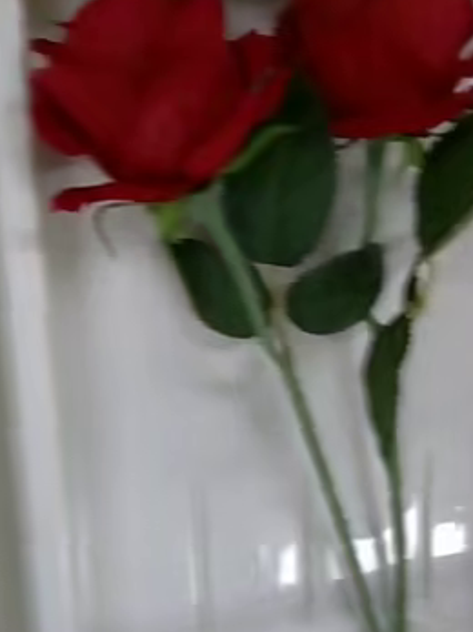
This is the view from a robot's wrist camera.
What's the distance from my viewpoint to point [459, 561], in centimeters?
Maybe 34.8 centimeters.
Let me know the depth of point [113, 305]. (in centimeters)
Estimated at 28.4 centimeters.
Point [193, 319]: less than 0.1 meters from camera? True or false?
false
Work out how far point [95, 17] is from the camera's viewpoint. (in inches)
Roughly 8.2 inches.
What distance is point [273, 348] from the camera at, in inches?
I'd estimate 10.9 inches.
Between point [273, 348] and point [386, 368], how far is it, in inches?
Roughly 1.7 inches.
